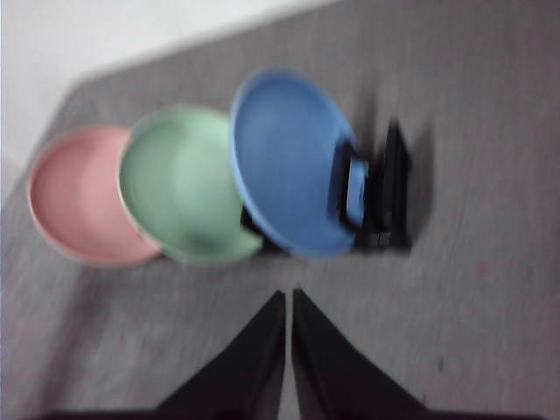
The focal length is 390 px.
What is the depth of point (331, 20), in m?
0.643
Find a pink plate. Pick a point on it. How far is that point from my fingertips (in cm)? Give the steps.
Where the fingertips would meet: at (290, 303), depth: about 12.3 cm
Pink plate: at (73, 192), depth: about 54.1 cm
Forward = object depth - fingertip depth = 54.1 - 12.3 = 41.8 cm
Right of the fingertips: about -29.3 cm
Down from the fingertips: about -5.3 cm
Total distance = sqrt(forward^2 + right^2 + down^2) = sqrt(41.8^2 + (-29.3)^2 + (-5.3)^2) = 51.3 cm
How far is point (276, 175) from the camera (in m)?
0.386
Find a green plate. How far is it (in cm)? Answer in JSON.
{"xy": [179, 197], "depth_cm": 47.6}
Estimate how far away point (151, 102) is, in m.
0.779
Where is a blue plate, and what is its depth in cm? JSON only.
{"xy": [290, 131], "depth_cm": 40.9}
